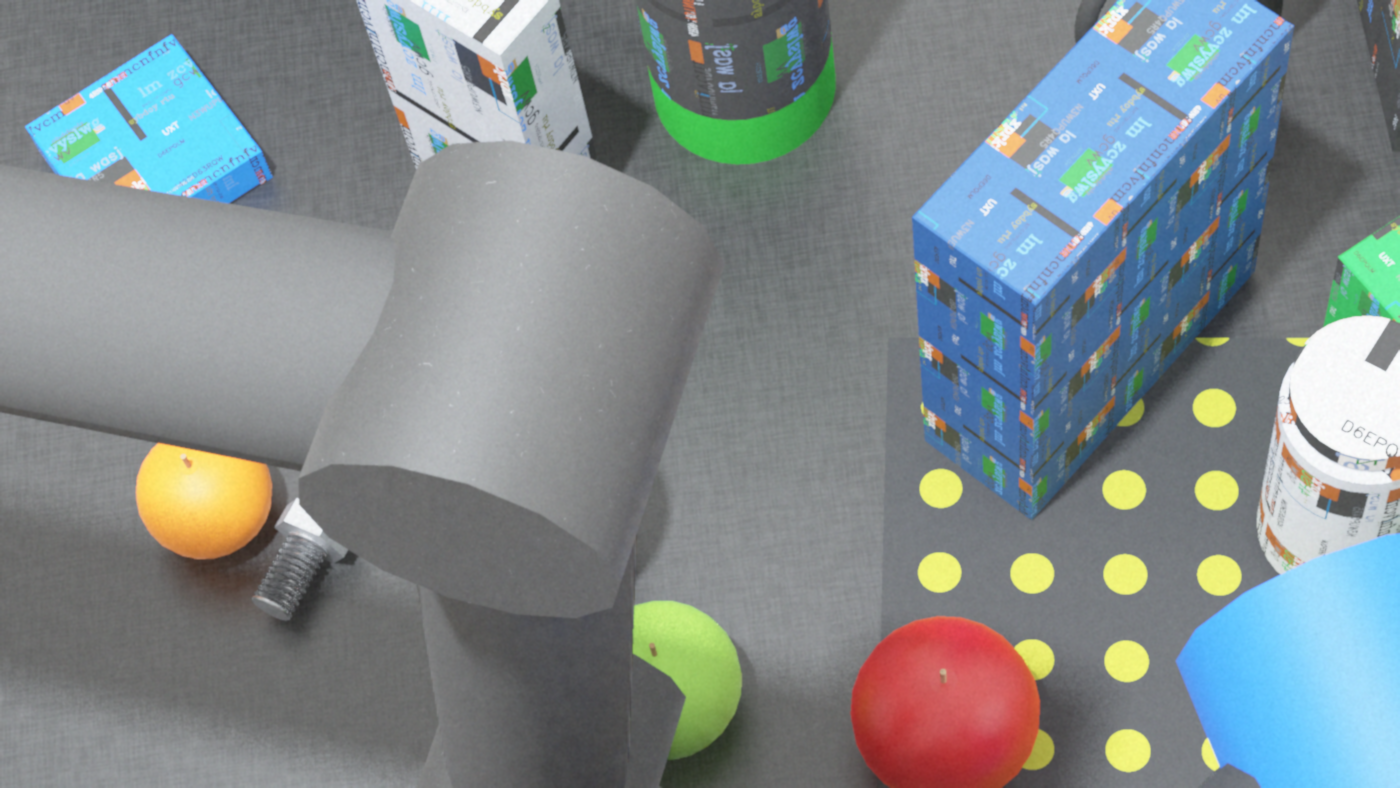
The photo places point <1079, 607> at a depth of 4.2 ft.
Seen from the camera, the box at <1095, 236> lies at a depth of 3.7 ft.
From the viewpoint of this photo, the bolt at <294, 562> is 4.3 ft away.
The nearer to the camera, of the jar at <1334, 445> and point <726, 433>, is the jar at <1334, 445>.
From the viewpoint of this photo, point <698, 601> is 4.3 ft away.
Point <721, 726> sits 4.1 ft from the camera.
